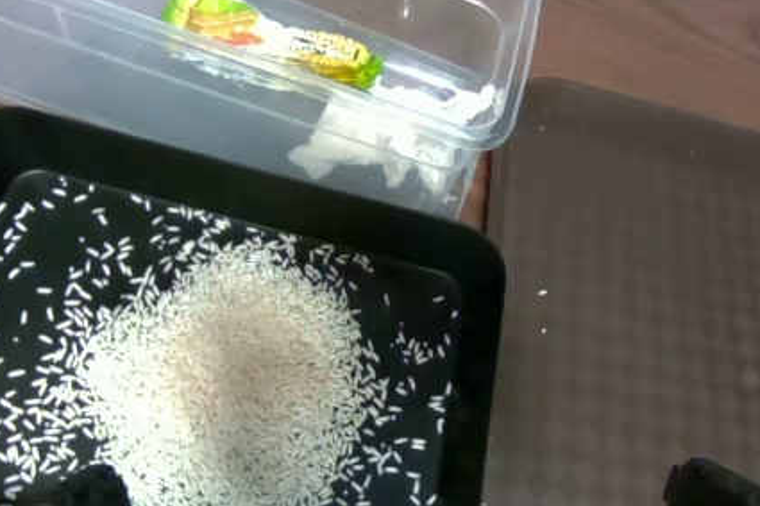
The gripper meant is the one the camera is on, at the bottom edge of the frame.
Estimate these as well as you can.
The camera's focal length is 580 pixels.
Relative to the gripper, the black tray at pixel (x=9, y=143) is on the left.
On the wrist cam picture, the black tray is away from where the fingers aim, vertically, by 1.1 centimetres up.
